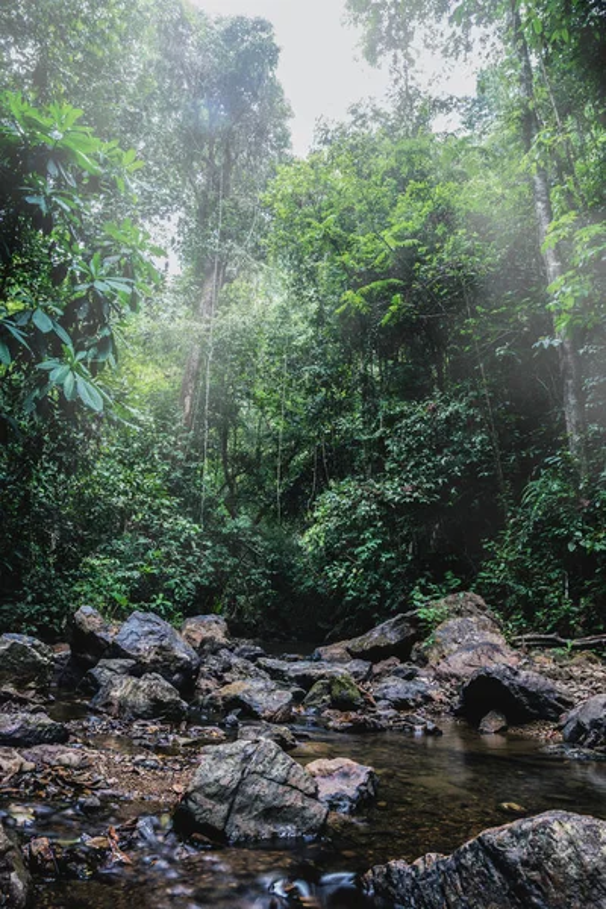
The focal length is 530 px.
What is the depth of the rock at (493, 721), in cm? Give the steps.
Opposite edges: (478, 726), (508, 726)
Actual size ≈ 32.4 cm
Size in pixels = 508 - 478 = 30 px
Depth = focal length * actual size / size in pixels = 530 * 32.4 / 30 = 572.4 cm
